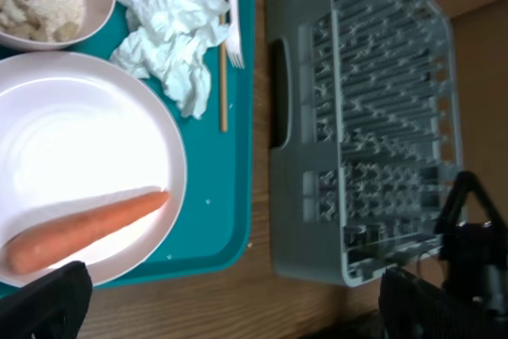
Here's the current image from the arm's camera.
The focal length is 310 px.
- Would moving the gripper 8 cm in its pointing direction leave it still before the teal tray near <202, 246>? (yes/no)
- Yes.
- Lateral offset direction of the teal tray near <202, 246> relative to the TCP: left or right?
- Confirmed: left.
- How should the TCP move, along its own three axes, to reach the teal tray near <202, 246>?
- You'd move 3.6 cm to the left, 14.9 cm down and 19.3 cm forward.
